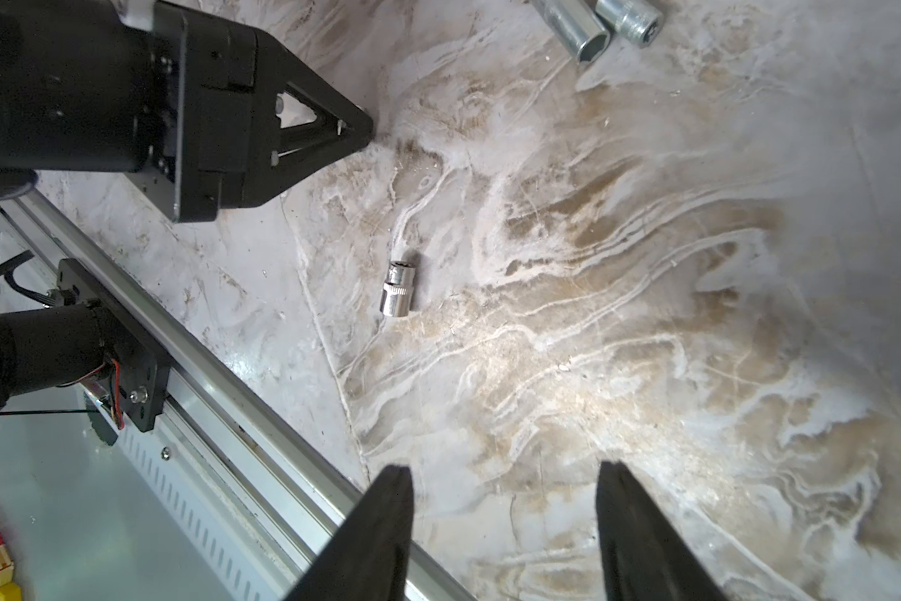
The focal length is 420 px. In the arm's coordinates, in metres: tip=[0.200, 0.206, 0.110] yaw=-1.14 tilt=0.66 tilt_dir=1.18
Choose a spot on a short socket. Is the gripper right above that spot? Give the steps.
Short socket: at (401, 274)
Where the gripper would land: (615, 374)
Offset right in the image ≈ -0.108 m
Offset up in the image ≈ 0.038 m
Image right, in the arm's axes = (cos(yaw), sin(yaw)) = (cos(-1.14), sin(-1.14)) = (0.418, -0.909)
Image up, in the arm's axes = (-sin(yaw), cos(yaw)) = (0.909, 0.418)
Move = offset right · image right + offset up · image up = -0.108 · (0.418, -0.909) + 0.038 · (0.909, 0.418) = (-0.011, 0.114) m
New position = tip + move = (0.200, 0.206) + (-0.011, 0.114) = (0.189, 0.320) m
Distance to move = √((-0.011)² + 0.114²) = 0.115 m
Lined up (within 0.02 m)? 0.115 ≥ 0.02, so no
